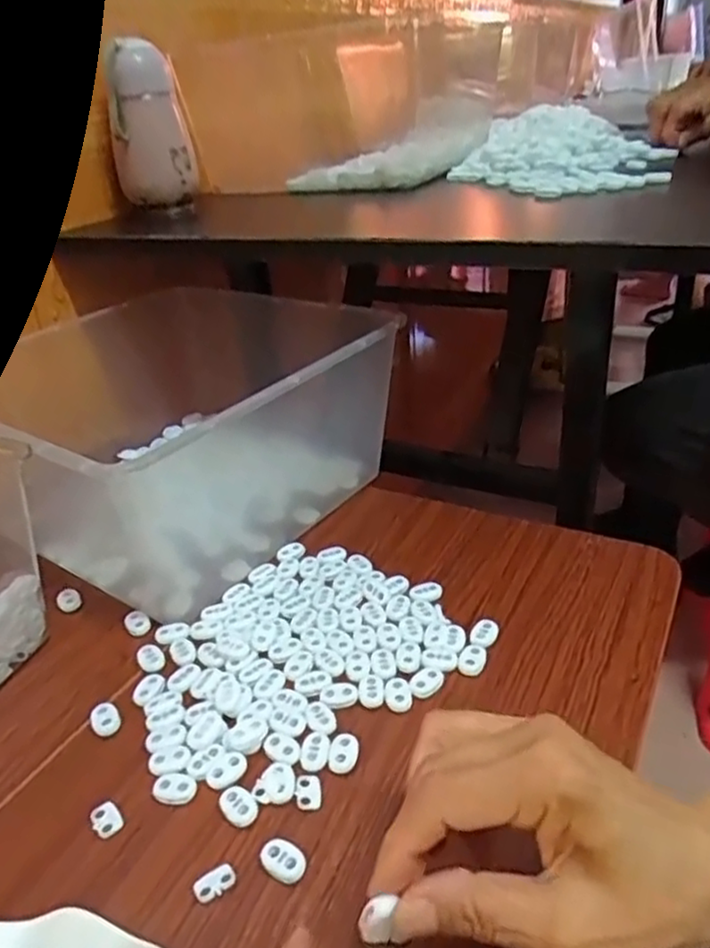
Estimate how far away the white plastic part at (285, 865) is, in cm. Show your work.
Opposite edges: (262, 847), (303, 876)
Actual size ≈ 2.3 cm
Size in pixels = √((303 − 262)² + (876 − 847)²) = 50 px
Focal length ≈ 680 px
Distance from the camera = focal length × actual size / size in pixels = 680 × 2.3 / 50 = 31.3 cm
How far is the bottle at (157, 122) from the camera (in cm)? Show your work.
Opposite edges: (131, 37), (165, 207)
Actual size ≈ 17.0 cm
Size in pixels = √((165 − 131)² + (207 − 37)²) = 173 px
Distance from the camera = focal length × actual size / size in pixels = 680 × 17.0 / 173 = 66.8 cm
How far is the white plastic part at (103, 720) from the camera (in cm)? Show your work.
Opposite edges: (105, 701), (105, 738)
Actual size ≈ 2.1 cm
Size in pixels = 738 − 701 = 37 px
Distance from the camera = focal length × actual size / size in pixels = 680 × 2.1 / 37 = 38.6 cm
